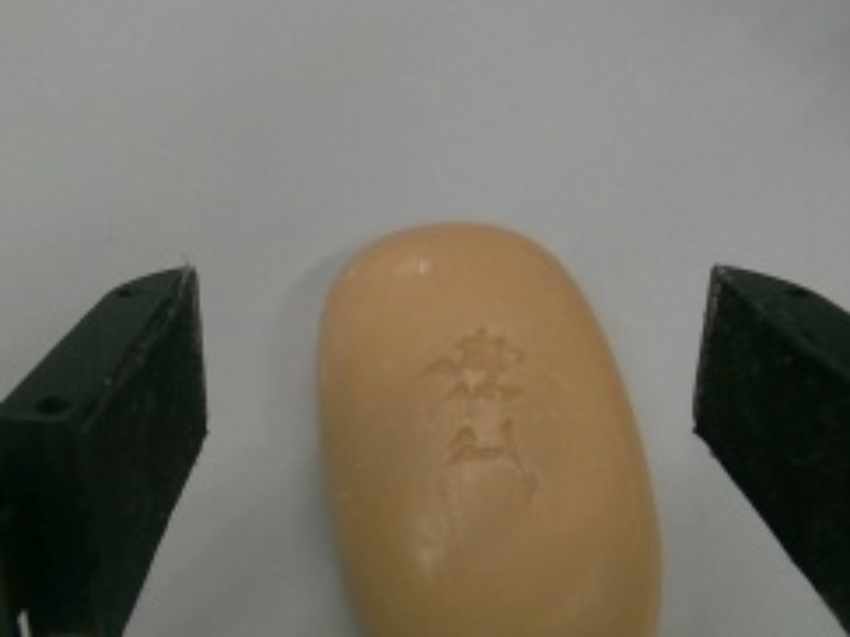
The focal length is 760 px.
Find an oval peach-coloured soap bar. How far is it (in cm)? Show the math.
Position in the image: (487, 460)
Edges: (323, 458), (641, 458)
Apparent size = 641 - 323 = 318 px
Real size ~ 5.8 cm
Depth = focal length * real size / apparent size = 760 * 5.8 / 318 = 13.9 cm
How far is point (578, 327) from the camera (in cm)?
14.9
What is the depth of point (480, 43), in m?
0.21
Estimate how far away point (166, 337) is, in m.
0.08
